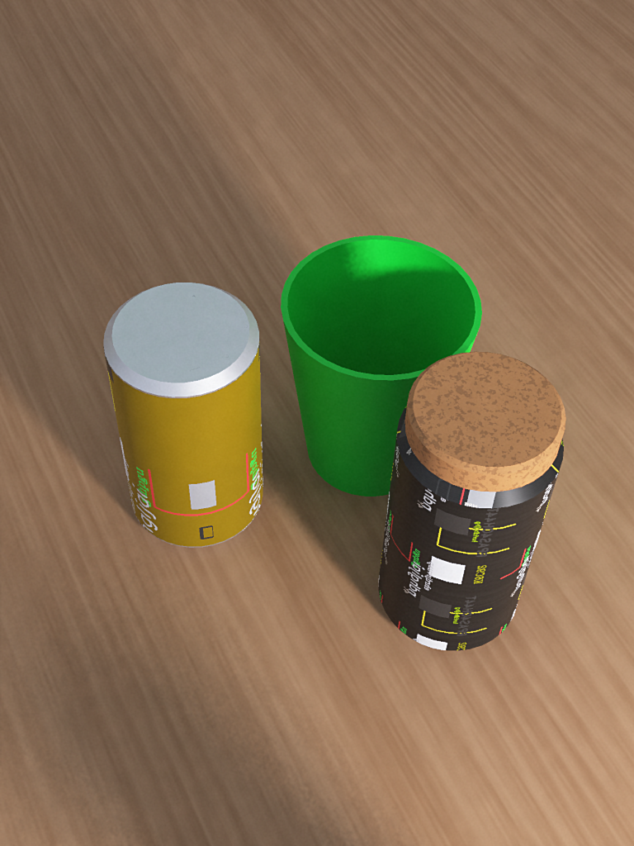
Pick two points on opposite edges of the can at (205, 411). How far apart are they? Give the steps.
Actual size ≈ 6.4 cm
Endpoints: (118, 427), (260, 402)
Size in the image = √((260 - 118)² + (427 - 402)²) = 144 px
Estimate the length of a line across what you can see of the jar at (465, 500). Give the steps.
Actual size ≈ 6.4 cm
Endpoints: (391, 477), (541, 524)
Size in the image = √((541 - 391)² + (524 - 477)²) = 157 px
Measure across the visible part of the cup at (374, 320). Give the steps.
Actual size ≈ 11.2 cm
Endpoints: (306, 441), (420, 242)
Size in the image = √((420 - 306)² + (441 - 242)²) = 229 px
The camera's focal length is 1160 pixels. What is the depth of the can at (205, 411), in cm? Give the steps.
Depth = focal length · actual size / size in the image = 1160 · 6.4 / 144 = 51.6 cm
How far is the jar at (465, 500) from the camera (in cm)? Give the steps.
Depth = focal length · actual size / size in the image = 1160 · 6.4 / 157 = 47.3 cm
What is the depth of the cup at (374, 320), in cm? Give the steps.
Depth = focal length · actual size / size in the image = 1160 · 11.2 / 229 = 56.7 cm
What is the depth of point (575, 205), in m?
0.73
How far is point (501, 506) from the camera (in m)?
0.44
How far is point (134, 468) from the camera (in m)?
0.53
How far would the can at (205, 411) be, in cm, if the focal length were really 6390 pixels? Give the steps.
Depth = focal length · actual size / size in the image = 6390 · 6.4 / 144 = 284.0 cm
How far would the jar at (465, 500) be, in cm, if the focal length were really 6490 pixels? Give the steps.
Depth = focal length · actual size / size in the image = 6490 · 6.4 / 157 = 264.6 cm
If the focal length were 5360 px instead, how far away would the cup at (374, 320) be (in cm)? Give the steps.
Depth = focal length · actual size / size in the image = 5360 · 11.2 / 229 = 262.1 cm
